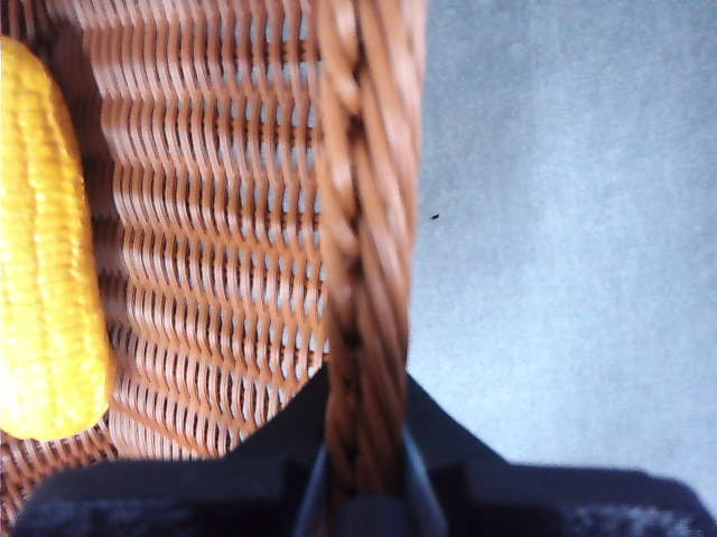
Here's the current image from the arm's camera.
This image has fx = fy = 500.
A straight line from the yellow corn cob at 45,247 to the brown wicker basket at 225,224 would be 7.0 cm long.
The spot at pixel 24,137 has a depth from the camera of 18.5 cm.
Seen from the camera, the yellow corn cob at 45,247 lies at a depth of 18.9 cm.
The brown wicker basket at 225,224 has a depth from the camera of 18.1 cm.
